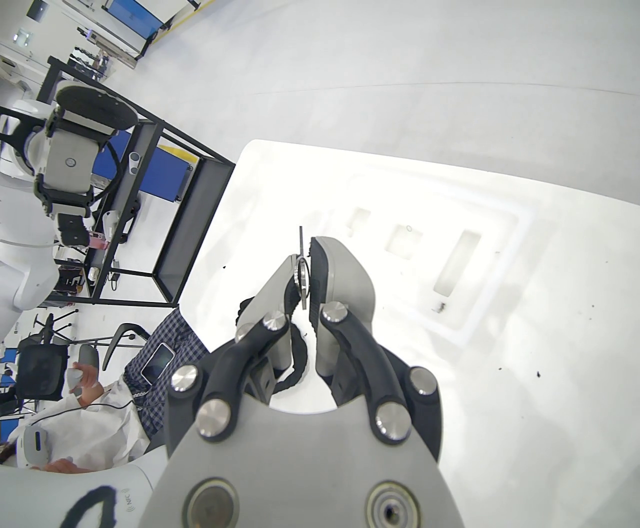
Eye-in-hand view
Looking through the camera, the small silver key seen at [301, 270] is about 11.5 centimeters away.
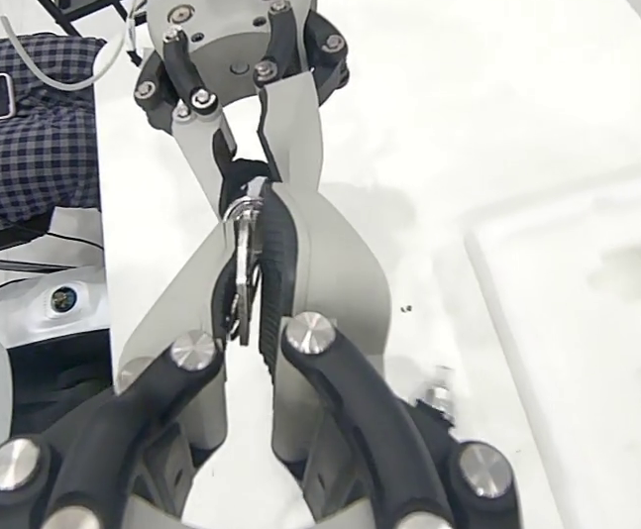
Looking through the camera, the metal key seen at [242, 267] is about 11.0 centimeters away.
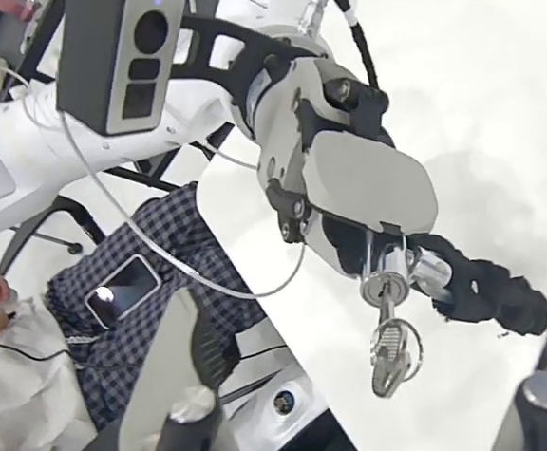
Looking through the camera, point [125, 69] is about 21.2 centimeters away.
